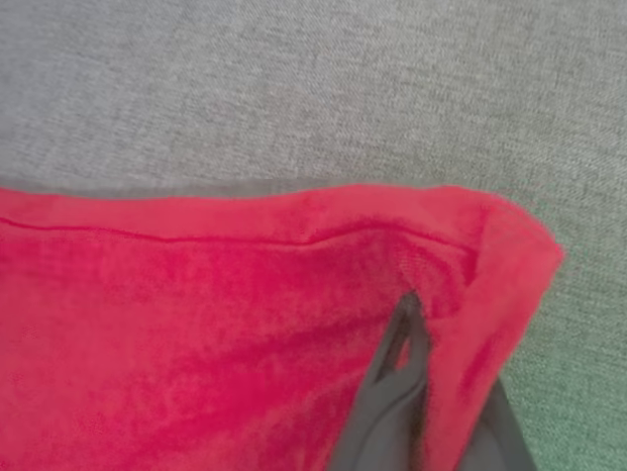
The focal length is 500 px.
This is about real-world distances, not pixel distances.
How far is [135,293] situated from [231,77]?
0.233 feet

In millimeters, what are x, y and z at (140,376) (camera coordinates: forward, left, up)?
(140, 43, -36)

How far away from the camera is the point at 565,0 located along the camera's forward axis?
0.490 ft

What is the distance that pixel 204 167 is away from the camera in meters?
0.158

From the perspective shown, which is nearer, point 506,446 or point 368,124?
point 506,446

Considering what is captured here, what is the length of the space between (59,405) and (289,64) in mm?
114

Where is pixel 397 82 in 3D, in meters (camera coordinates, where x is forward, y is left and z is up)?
(0.153, -0.026, 0.048)

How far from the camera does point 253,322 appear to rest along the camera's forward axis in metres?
0.133

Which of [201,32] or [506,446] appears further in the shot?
[201,32]

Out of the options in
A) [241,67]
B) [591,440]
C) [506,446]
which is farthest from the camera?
[241,67]

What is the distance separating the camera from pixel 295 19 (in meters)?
0.166

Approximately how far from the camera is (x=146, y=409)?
0.445 feet

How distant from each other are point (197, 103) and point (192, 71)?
0.040 feet

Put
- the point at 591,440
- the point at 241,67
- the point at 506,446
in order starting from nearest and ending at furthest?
the point at 506,446
the point at 591,440
the point at 241,67

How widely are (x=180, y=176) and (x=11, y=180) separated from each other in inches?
2.09

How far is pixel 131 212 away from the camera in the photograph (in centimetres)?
15.0

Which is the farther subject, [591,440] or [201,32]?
[201,32]

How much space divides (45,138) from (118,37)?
4.0 cm

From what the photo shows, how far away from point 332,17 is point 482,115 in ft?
0.196

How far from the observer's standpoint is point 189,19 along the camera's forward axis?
174 mm

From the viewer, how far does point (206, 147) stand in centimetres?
16.0

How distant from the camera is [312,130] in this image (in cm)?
15.4

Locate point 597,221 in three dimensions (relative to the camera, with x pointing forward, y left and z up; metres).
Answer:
(0.130, -0.081, 0.004)
